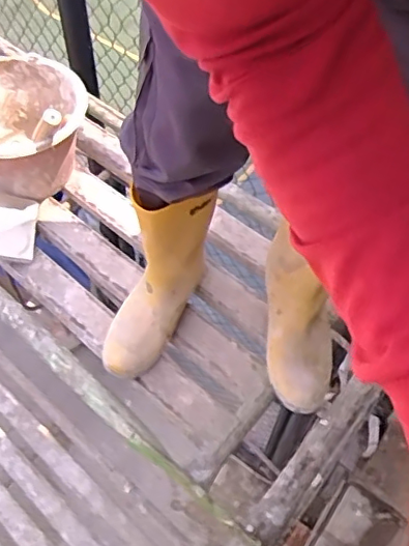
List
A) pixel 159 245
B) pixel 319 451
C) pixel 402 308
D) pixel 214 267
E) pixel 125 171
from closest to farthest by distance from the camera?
pixel 402 308
pixel 159 245
pixel 319 451
pixel 214 267
pixel 125 171

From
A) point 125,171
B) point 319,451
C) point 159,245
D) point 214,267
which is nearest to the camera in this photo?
point 159,245

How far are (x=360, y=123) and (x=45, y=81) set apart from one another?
37.73 inches

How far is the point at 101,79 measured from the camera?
183.1 centimetres

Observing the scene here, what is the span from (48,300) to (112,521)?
93.9cm

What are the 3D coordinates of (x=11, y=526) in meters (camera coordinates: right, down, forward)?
(-0.537, 0.692, 1.707)

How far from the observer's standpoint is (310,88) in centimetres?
30.6

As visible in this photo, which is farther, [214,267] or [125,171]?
[125,171]

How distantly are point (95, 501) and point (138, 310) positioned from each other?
3.208 feet

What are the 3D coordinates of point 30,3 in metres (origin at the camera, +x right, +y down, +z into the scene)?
(-0.554, -0.859, 1.751)

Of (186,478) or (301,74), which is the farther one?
(186,478)

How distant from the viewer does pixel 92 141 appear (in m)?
1.233

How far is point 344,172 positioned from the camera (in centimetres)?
30.6

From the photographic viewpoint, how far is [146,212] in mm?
775

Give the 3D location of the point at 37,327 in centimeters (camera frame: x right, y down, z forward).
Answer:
(-29.2, 9.3, 103.3)

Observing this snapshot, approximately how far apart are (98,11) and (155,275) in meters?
1.022

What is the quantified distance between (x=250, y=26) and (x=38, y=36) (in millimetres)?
1778

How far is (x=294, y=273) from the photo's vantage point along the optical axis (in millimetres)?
939

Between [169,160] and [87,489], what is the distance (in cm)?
136.2

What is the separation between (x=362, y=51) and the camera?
0.313m

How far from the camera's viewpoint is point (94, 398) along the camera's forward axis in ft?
3.169

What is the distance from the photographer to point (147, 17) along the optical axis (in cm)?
56.8

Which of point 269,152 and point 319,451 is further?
point 319,451
